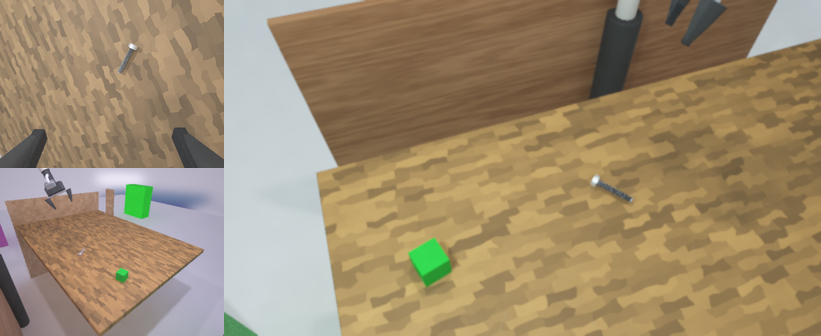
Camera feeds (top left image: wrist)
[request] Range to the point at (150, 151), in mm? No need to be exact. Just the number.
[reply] 443
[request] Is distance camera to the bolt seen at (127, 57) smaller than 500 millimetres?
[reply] Yes.
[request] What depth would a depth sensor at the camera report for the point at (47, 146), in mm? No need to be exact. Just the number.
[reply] 591
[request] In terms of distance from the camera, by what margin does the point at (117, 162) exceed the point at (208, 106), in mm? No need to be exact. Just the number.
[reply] 120
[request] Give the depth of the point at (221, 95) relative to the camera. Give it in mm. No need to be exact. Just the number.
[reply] 356
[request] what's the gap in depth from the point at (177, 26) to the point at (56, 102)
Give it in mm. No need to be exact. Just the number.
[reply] 172
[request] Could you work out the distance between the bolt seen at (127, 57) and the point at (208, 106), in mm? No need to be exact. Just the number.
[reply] 216
